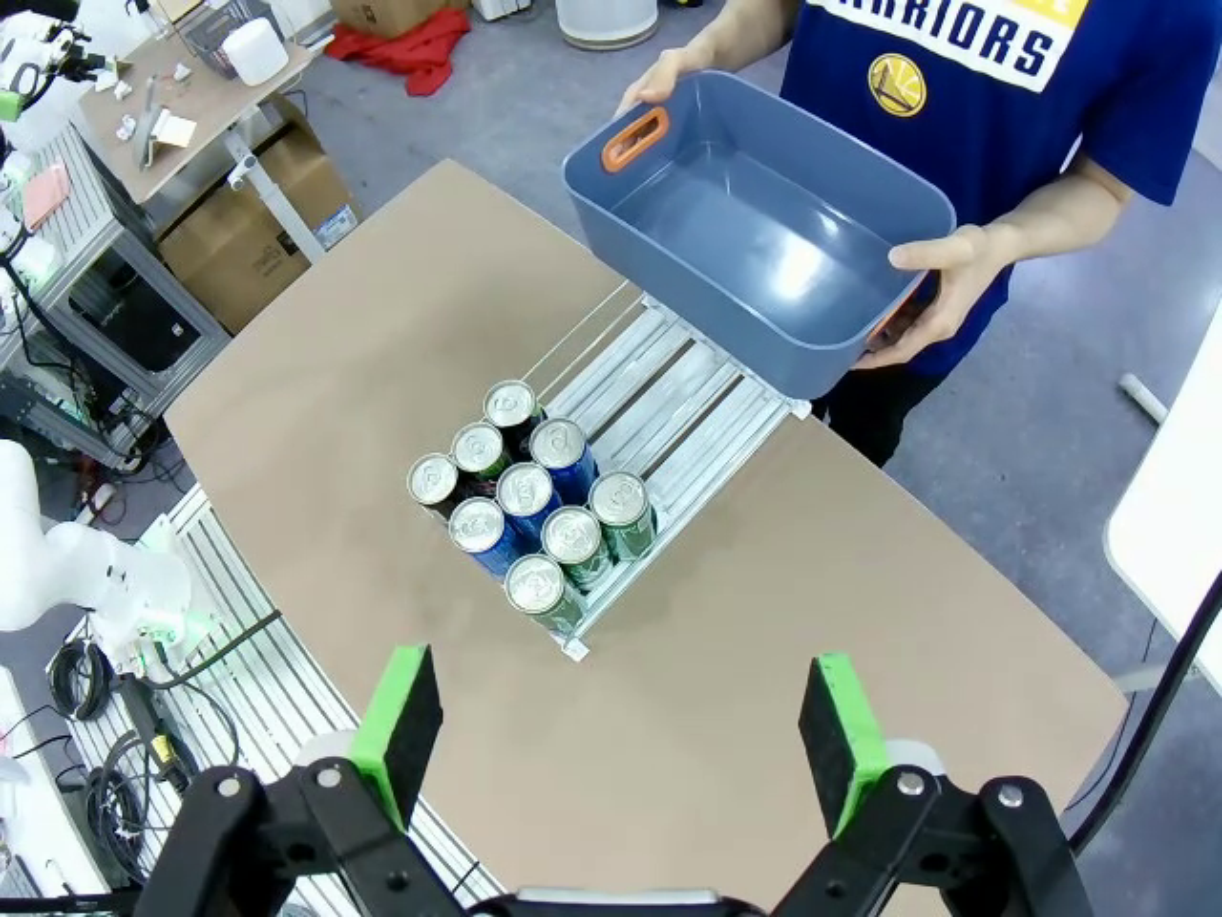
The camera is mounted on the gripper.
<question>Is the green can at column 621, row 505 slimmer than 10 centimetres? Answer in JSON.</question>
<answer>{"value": true}</answer>
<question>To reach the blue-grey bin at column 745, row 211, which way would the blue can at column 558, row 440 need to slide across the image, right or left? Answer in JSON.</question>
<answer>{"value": "right"}</answer>
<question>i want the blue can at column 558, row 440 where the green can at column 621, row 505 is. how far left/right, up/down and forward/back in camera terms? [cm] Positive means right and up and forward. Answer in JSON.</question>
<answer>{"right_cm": 5.7, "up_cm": -5.8, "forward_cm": -3.0}</answer>
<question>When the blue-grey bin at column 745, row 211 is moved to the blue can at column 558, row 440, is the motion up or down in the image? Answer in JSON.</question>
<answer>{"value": "down"}</answer>
